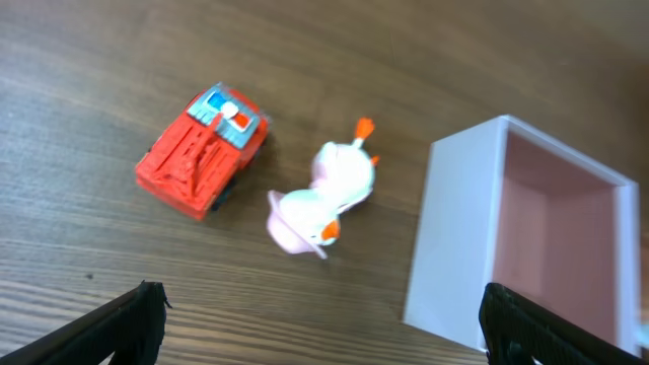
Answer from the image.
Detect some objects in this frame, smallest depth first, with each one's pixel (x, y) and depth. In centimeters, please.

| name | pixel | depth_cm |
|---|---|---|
| red toy truck | [193, 166] | 19.2 |
| white duck toy | [299, 221] | 24.0 |
| white open box | [512, 205] | 38.9 |

